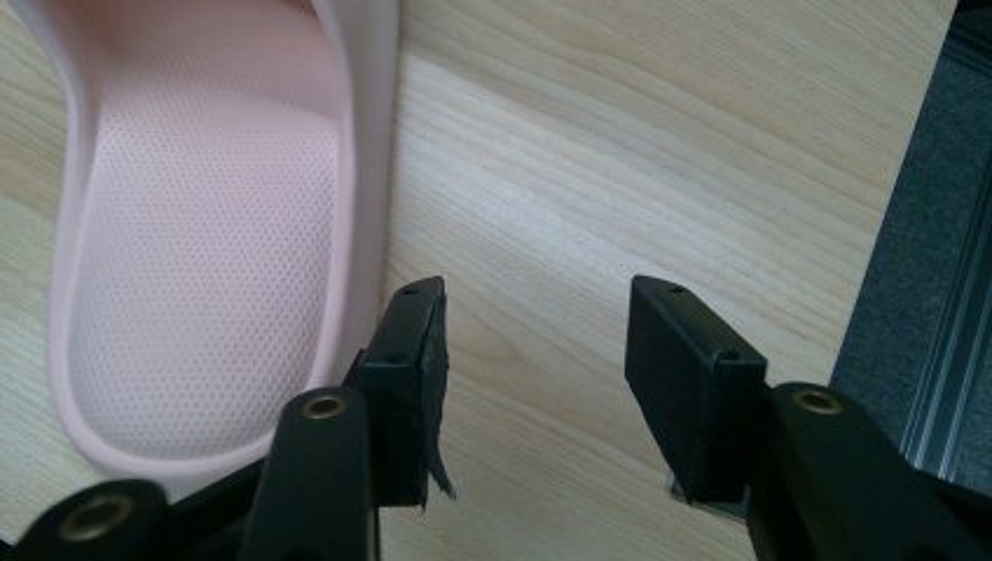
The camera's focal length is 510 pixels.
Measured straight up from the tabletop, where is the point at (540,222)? 0 cm.
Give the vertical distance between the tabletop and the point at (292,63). 2 cm.
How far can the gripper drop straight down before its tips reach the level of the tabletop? 6 cm.
